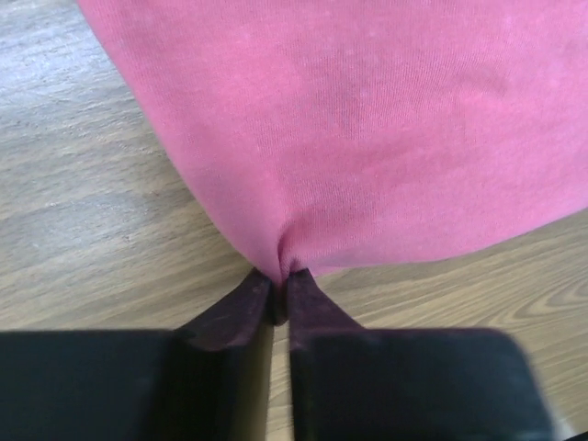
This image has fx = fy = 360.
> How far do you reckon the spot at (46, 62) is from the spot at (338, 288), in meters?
About 0.134 meters.
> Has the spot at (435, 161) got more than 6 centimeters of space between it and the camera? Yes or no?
Yes.
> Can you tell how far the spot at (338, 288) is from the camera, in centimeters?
About 16.6 centimeters.
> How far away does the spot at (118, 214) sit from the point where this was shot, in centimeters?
About 12.6 centimeters.
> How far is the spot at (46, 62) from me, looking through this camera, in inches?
About 3.9 inches.
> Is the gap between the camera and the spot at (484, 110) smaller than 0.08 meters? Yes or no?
No.
